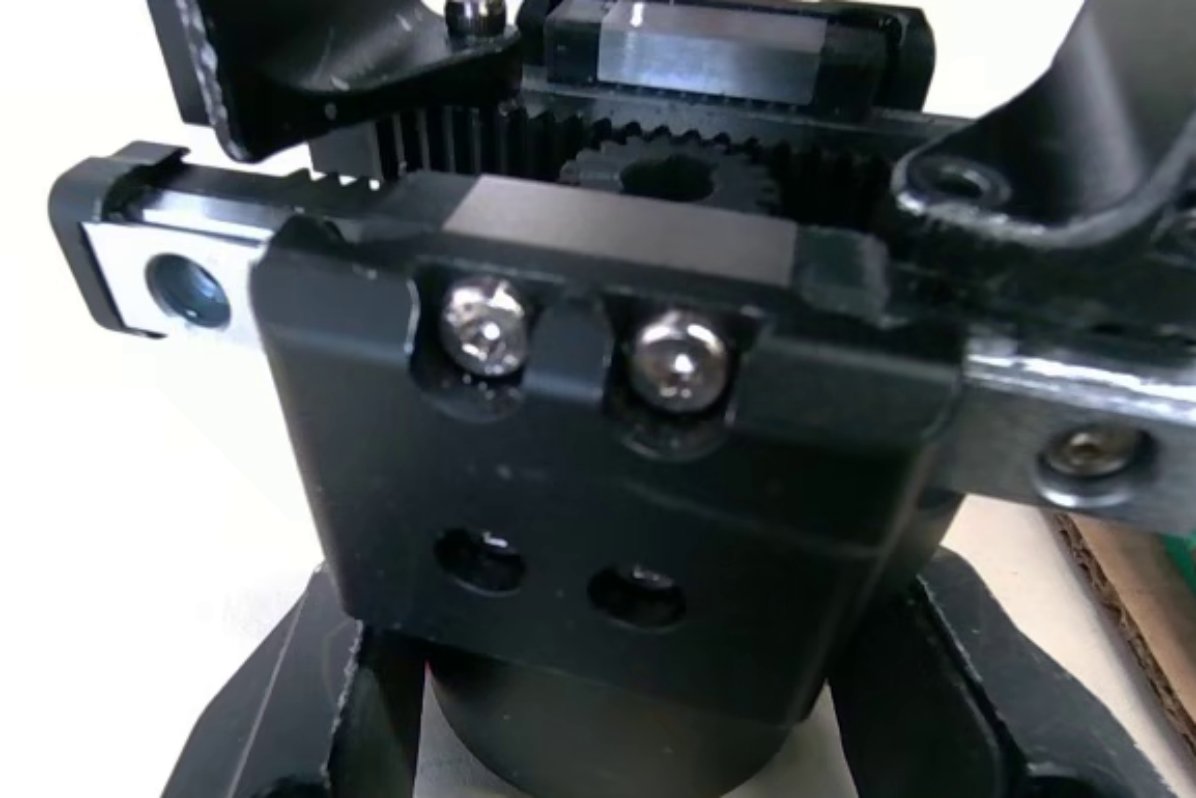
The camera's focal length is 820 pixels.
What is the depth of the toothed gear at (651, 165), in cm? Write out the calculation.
Real size: about 1.5 cm
Opposite edges: (580, 155), (777, 184)
Size in pixels = sqrt((777 - 580)^2 + (184 - 155)^2) = 199 px
Distance = focal length * real size / size in pixels = 820 * 1.5 / 199 = 6.2 cm
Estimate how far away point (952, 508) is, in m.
0.06
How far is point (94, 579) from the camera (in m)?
0.11
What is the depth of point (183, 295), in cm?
6.5
